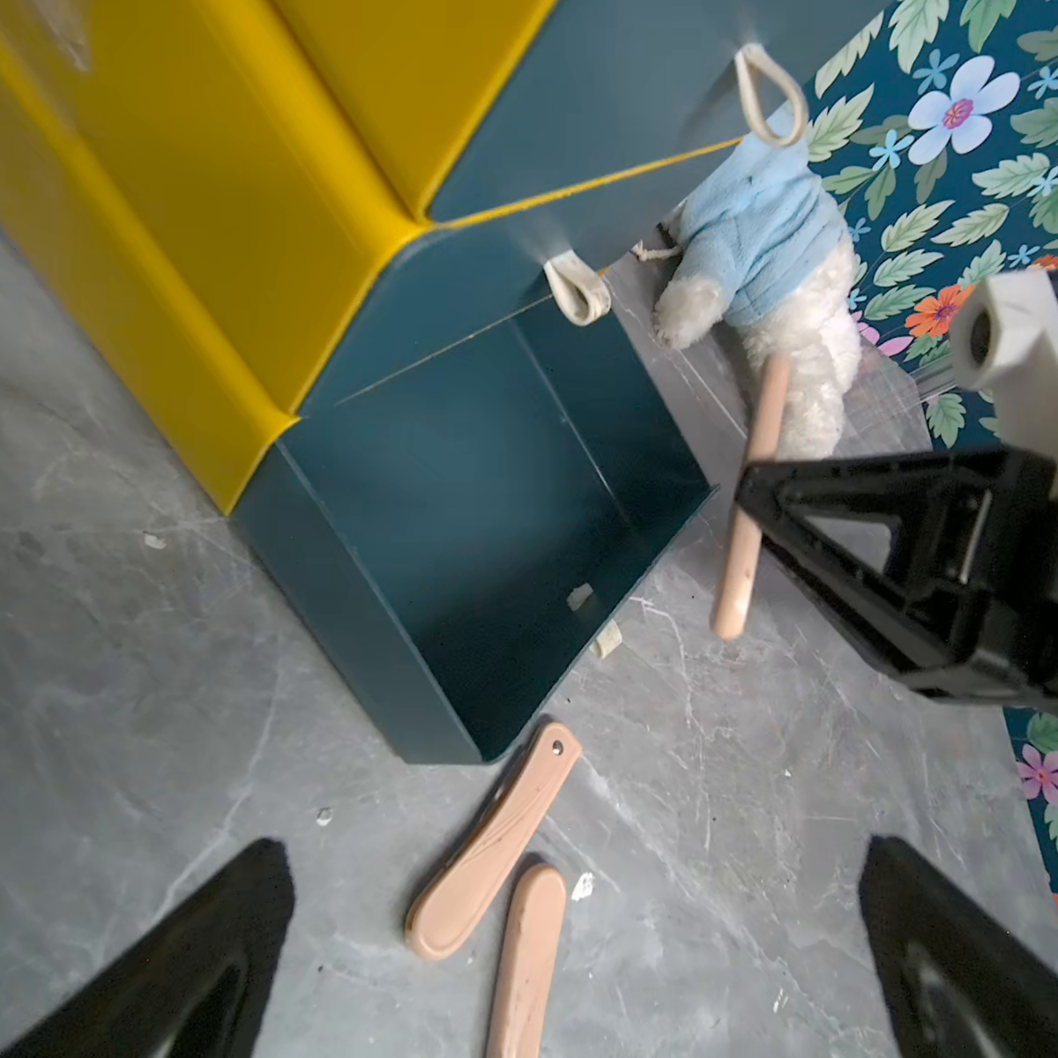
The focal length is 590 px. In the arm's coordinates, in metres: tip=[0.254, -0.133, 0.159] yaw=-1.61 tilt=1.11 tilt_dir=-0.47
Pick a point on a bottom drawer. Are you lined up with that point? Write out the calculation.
Bottom drawer: at (467, 494)
Spot straight below the gripper: (298, 862)
Gap right in the picture ~ 0.042 m
Gap up in the picture ~ 0.145 m
Picture right, in the arm's axes = (cos(yaw), sin(yaw)) = (cos(-1.61), sin(-1.61)) = (-0.039, -0.999)
Picture up, in the arm's axes = (-sin(yaw), cos(yaw)) = (0.999, -0.039)
Move = gap right * picture right + gap up * picture up = 0.042 * (-0.039, -0.999) + 0.145 * (0.999, -0.039) = (0.143, -0.048) m
Goal = tip + move = (0.254, -0.133) + (0.143, -0.048) = (0.397, -0.181) m
Distance to move = sqrt(0.143**2 + (-0.048)**2) = 0.151 m
Lined up (within 0.02 m)? 0.151 >= 0.02, so no
